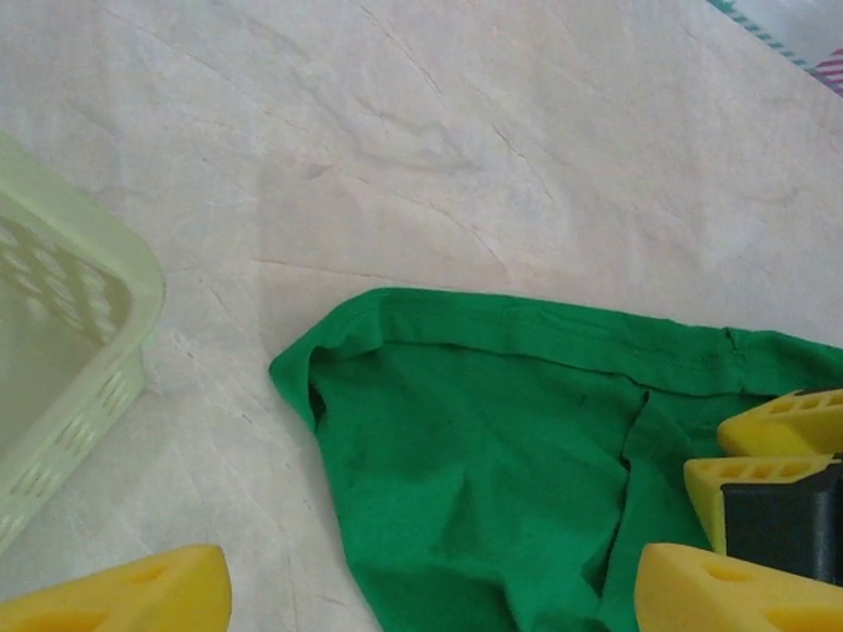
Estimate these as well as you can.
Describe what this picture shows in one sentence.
Yellow gripper fingers are held over a green cloth on a pale marbled surface, with part of a pale green plastic basket on the left.

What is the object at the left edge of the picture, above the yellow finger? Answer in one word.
Basket

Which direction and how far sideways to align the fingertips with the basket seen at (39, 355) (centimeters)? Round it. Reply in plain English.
With respect to the gripper tips, the lateral displacement of the basket seen at (39, 355) is 13 centimeters to the left.

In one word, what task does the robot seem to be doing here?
Tidying

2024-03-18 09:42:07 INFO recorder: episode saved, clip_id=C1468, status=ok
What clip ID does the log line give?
The clip ID is C1468.

